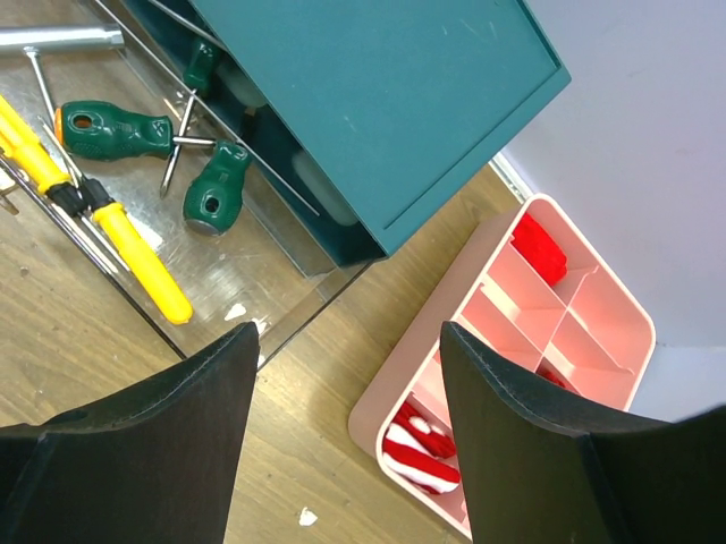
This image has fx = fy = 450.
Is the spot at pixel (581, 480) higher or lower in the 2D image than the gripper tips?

lower

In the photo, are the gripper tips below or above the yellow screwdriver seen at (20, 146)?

below

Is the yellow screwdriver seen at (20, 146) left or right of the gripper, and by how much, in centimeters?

left 19 cm

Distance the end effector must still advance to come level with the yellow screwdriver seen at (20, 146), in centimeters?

13 cm

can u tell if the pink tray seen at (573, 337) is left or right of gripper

right

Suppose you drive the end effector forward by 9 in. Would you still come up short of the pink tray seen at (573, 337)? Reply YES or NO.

NO

